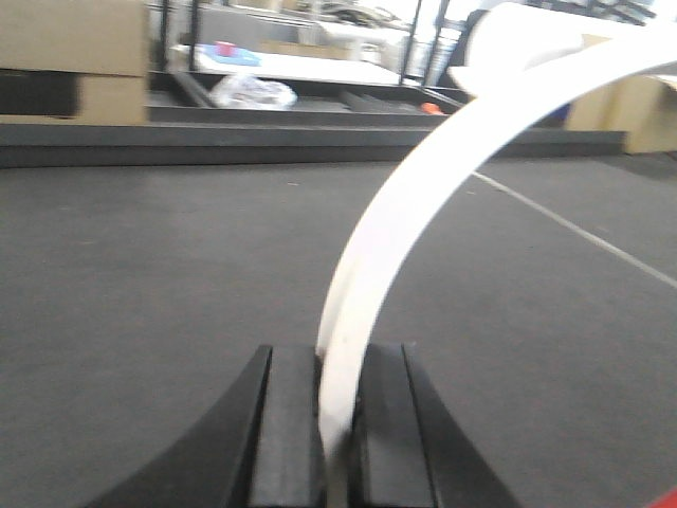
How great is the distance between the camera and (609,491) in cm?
46.9

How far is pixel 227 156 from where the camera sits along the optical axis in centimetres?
99.5

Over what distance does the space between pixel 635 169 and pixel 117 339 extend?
1432 mm

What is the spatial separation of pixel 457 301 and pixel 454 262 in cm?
11.2

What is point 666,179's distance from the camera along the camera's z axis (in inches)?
55.78

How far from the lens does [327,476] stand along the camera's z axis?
0.09m

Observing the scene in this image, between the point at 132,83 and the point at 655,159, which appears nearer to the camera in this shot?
the point at 132,83

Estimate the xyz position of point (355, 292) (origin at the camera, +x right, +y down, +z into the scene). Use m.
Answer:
(0.006, 0.013, 0.109)

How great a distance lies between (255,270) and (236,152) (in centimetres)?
36.2

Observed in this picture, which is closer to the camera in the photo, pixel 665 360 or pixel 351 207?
pixel 665 360

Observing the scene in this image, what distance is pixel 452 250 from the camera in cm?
85.5

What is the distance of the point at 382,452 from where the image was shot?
0.266 feet

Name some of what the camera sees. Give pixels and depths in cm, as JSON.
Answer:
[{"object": "PVC pipe", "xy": [423, 195], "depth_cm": 10.8}]

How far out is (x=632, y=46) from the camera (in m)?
0.10

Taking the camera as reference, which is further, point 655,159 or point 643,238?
point 655,159

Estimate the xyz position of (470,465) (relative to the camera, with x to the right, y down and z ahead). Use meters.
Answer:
(0.022, 0.035, 0.079)

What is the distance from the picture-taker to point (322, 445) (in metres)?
0.09

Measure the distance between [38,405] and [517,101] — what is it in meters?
0.49
